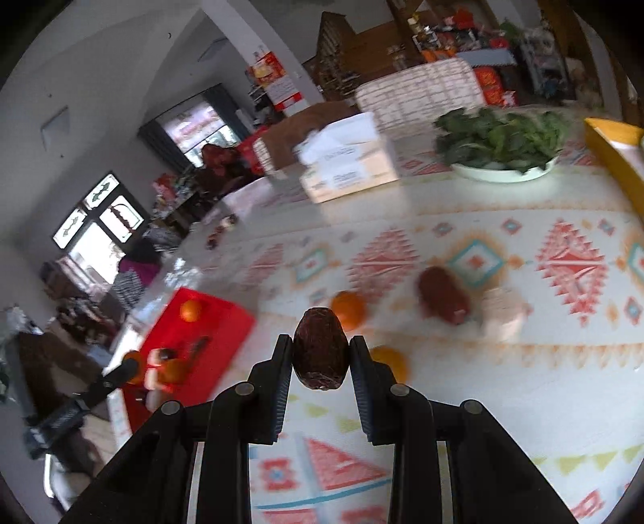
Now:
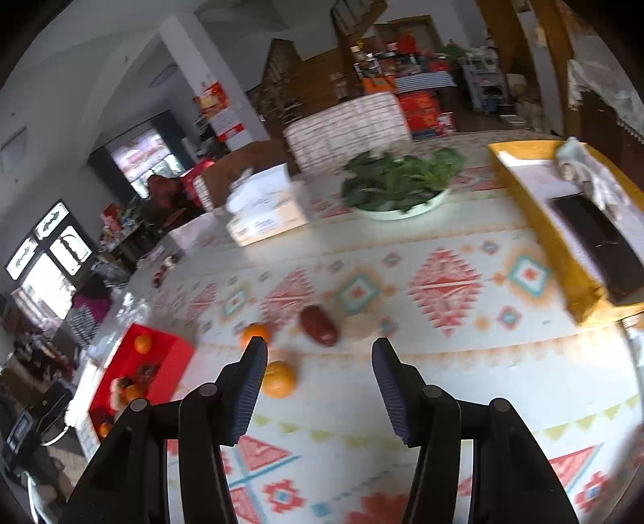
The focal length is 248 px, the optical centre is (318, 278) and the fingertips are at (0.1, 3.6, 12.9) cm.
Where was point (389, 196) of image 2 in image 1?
[496, 156]
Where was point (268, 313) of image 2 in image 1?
[358, 280]
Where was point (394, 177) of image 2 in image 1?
[501, 134]
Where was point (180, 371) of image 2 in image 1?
[234, 346]
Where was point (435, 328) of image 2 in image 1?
[571, 314]
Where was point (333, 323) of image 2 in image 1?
[462, 296]
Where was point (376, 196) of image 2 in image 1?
[480, 154]
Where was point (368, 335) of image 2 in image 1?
[510, 316]
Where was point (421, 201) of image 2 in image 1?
[535, 164]
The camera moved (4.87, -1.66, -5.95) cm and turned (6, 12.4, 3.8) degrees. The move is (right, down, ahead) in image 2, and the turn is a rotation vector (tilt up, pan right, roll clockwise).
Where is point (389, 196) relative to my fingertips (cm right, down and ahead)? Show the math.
Same point in image 1: (496, 156)
Lens distortion: too large to triangulate
Depth ≈ 30.1 cm
Right of the camera ≈ 9.3 cm
Down from the camera ≈ -10.6 cm
From the fingertips = (right, down, depth) − fingertips = (9.3, -10.6, 30.1) − (0.1, 3.6, 12.9) = (9.2, -14.2, 17.2) cm
Would closing now pinch that exact spot? no
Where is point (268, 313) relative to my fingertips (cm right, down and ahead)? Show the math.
Same point in image 1: (358, 280)
Lens distortion: small
Corrected for the turn = (358, 280) rotated by (-6, -12.4, -3.8) degrees = (305, 305)
Disparity in x = 305 − 268 = 37 px
Pixels from centre = 305 − 318 = -13 px
Depth = (focal length × move right − pixels from centre × move ahead) / disparity = (248 × 4.87 − (-13) × (-5.95)) / 37 = (1207.76 − 77.35) / 37 = 1130.41 / 37 = 30.6 cm
Right of the camera ≈ -6.3 cm
Down from the camera ≈ 4.4 cm
From the fingertips = (right, down, depth) − fingertips = (-6.3, 4.4, 30.6) − (0.1, 3.6, 12.9) = (-6.4, 0.8, 17.7) cm
Would closing now pinch that exact spot? no
